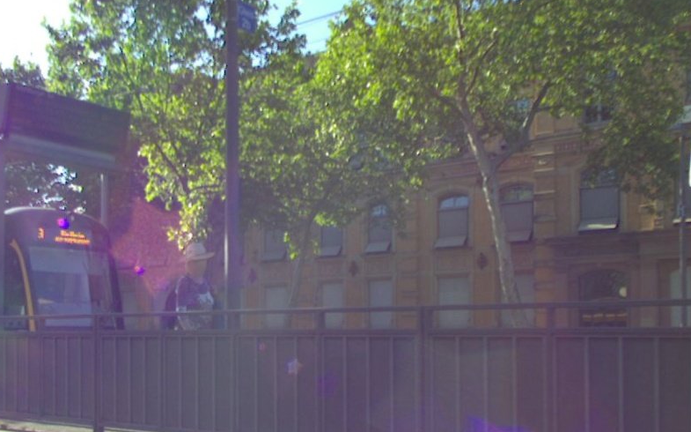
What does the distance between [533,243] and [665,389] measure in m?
38.7

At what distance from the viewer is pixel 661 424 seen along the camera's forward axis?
435 cm

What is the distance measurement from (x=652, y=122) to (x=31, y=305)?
879 inches

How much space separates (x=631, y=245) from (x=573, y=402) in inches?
1361

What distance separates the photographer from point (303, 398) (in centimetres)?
549

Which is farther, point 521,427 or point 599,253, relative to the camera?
point 599,253

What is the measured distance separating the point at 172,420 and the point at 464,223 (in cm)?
3921

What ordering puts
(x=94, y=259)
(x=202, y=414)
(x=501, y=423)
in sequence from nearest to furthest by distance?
(x=501, y=423) → (x=202, y=414) → (x=94, y=259)

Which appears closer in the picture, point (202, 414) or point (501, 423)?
point (501, 423)

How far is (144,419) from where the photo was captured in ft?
20.4

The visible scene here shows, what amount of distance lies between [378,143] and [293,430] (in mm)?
32507

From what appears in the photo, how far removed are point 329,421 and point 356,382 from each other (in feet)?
1.01

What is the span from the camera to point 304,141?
22.7 m

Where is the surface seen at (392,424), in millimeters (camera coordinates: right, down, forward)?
(266, 1172, 5092)

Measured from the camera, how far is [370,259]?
153ft

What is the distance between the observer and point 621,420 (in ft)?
14.4

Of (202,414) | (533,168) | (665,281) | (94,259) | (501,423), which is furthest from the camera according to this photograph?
(533,168)

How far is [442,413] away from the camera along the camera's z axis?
4960 millimetres

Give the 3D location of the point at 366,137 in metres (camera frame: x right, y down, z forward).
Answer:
(0.73, -3.07, 37.26)

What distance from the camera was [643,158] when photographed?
29246 mm

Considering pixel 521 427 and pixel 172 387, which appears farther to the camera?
pixel 172 387

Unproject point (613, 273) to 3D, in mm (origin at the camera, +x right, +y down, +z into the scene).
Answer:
(10889, 2421, 38329)

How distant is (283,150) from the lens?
2313cm
